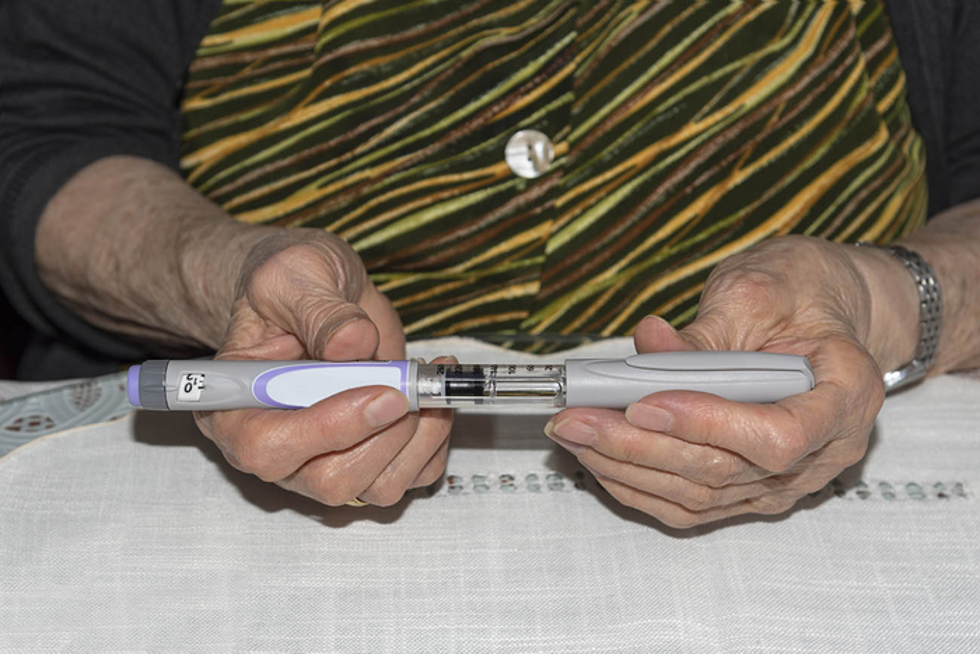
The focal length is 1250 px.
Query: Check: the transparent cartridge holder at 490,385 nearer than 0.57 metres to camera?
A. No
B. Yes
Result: B
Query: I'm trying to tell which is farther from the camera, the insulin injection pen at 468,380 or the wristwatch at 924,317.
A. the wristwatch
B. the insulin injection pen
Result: A
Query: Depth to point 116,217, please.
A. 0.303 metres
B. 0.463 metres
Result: B
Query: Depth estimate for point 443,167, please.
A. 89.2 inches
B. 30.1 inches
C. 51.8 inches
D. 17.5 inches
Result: D
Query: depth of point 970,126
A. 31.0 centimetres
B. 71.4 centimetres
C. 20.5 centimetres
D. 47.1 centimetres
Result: D
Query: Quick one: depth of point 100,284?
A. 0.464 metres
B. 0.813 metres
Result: A
